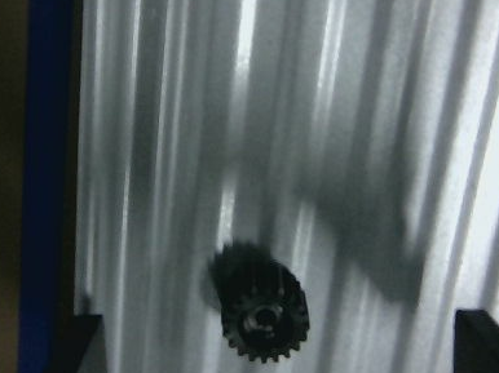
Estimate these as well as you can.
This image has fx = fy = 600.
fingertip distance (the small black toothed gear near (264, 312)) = 0.8cm.
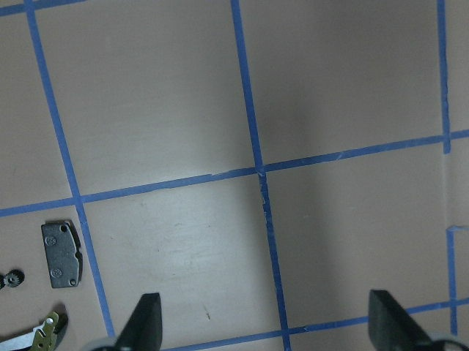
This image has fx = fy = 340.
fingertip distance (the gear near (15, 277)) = 42.5cm.
